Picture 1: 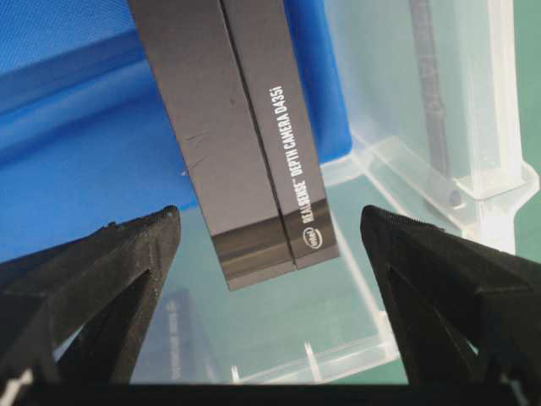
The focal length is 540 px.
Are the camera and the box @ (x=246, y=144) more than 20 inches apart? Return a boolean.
False

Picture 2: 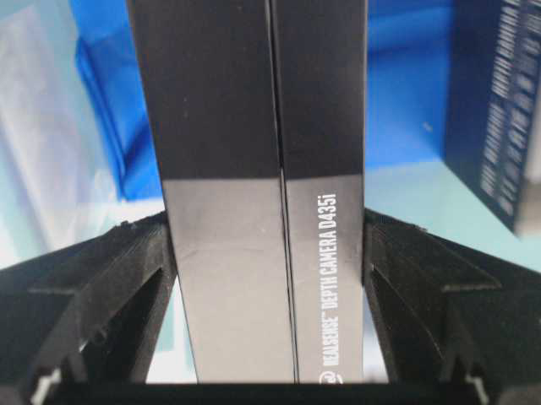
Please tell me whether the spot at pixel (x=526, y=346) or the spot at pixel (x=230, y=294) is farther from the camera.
Of the spot at pixel (x=526, y=346) and the spot at pixel (x=230, y=294), the one with the larger depth is the spot at pixel (x=230, y=294).

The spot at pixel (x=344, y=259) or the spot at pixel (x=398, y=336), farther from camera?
For the spot at pixel (x=344, y=259) versus the spot at pixel (x=398, y=336), the deeper object is the spot at pixel (x=344, y=259).

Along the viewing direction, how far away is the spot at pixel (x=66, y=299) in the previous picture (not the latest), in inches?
The spot at pixel (x=66, y=299) in the previous picture (not the latest) lies at roughly 3.8 inches from the camera.

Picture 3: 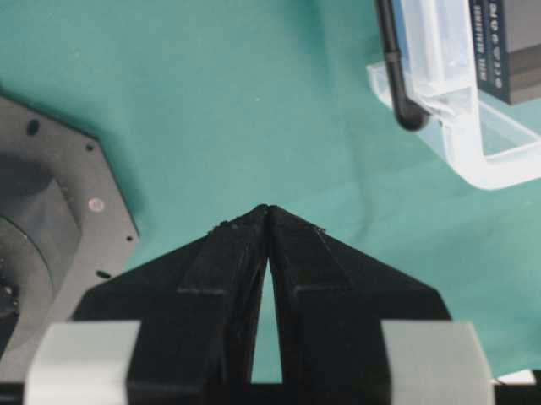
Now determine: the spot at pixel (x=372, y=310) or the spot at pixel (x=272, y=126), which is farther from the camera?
Of the spot at pixel (x=372, y=310) and the spot at pixel (x=272, y=126), the one sitting further away is the spot at pixel (x=272, y=126).

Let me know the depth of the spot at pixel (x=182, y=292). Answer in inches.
The camera's distance to the spot at pixel (x=182, y=292) comes out to 3.7 inches.

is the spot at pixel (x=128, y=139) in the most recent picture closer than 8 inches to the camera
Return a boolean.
False

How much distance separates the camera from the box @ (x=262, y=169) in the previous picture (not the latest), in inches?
The estimated depth of the box @ (x=262, y=169) in the previous picture (not the latest) from the camera is 5.3 inches.

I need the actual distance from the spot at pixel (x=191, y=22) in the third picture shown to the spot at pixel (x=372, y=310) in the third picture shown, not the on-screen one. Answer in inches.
As the crow flies, the spot at pixel (x=191, y=22) in the third picture shown to the spot at pixel (x=372, y=310) in the third picture shown is 12.9 inches.

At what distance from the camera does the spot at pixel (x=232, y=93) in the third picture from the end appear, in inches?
The spot at pixel (x=232, y=93) in the third picture from the end sits 8.0 inches from the camera.

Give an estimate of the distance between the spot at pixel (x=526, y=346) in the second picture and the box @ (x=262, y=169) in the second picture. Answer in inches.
A straight line from the spot at pixel (x=526, y=346) in the second picture to the box @ (x=262, y=169) in the second picture would be 2.8 inches long.

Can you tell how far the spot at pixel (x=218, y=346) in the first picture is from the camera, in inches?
Along the camera's viewing axis, the spot at pixel (x=218, y=346) in the first picture is 9.0 inches out.

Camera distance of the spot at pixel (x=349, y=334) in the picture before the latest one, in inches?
Looking through the camera, the spot at pixel (x=349, y=334) in the picture before the latest one is about 6.3 inches away.

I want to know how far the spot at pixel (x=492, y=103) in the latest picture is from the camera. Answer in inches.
Measured from the camera, the spot at pixel (x=492, y=103) in the latest picture is 13.1 inches away.

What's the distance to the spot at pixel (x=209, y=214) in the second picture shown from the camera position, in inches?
The camera depth at the spot at pixel (x=209, y=214) in the second picture shown is 5.5 inches.

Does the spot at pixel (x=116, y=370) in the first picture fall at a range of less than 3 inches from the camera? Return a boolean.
False

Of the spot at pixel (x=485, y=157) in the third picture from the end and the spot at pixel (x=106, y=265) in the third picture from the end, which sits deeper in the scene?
Of the spot at pixel (x=485, y=157) in the third picture from the end and the spot at pixel (x=106, y=265) in the third picture from the end, the one sitting further away is the spot at pixel (x=485, y=157) in the third picture from the end.

